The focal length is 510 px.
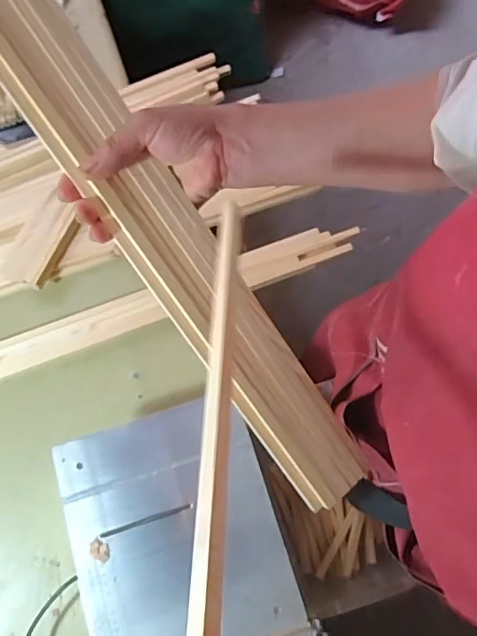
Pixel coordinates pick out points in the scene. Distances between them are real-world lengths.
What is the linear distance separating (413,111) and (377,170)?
0.060 meters

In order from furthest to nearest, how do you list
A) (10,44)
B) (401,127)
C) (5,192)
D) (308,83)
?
1. (308,83)
2. (5,192)
3. (401,127)
4. (10,44)

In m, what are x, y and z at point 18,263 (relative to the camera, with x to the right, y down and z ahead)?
(-0.323, -0.076, 0.762)

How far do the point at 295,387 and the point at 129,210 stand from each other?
0.738 ft

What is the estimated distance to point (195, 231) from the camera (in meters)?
0.454

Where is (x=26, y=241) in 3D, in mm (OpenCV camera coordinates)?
(-316, -109, 776)

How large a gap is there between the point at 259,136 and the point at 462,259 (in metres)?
0.226

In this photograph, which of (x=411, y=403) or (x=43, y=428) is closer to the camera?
(x=411, y=403)

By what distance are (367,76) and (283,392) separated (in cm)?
179.9

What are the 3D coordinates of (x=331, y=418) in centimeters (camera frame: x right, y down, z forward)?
(9.5, 10.4, 50.4)

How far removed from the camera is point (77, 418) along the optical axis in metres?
0.733

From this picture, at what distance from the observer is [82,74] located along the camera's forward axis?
0.411 m

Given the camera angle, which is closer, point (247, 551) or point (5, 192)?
point (247, 551)

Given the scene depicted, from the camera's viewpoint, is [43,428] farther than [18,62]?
Yes

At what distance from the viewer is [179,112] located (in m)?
0.423

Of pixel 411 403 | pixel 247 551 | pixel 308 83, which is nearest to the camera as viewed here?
pixel 411 403

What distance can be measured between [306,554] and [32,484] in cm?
40.9

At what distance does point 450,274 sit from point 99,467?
1.599 ft

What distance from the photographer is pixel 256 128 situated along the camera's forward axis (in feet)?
1.431

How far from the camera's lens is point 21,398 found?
724 mm

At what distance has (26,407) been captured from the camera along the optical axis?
28.49 inches

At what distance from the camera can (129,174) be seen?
0.435 meters

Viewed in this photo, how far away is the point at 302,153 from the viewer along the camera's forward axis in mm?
439
